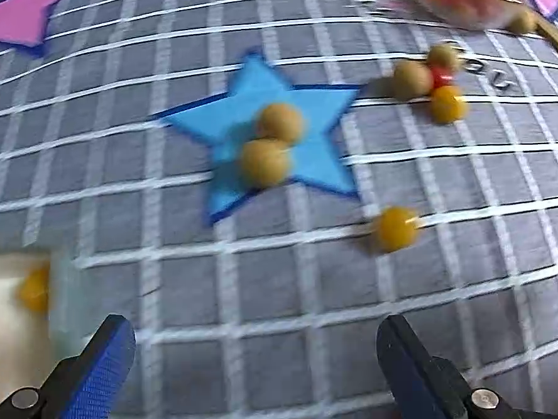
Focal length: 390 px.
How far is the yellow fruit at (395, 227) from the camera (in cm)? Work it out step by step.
Physical size ~ 2.1 cm
Endpoints: (386, 208), (405, 246)
Size in the image = sqrt((405 - 386)**2 + (246 - 208)**2) = 42 px
Distance = focal length * physical size / size in the image = 390 * 2.1 / 42 = 19.5 cm
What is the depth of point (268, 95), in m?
0.237
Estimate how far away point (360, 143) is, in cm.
21.8
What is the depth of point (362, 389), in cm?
16.2
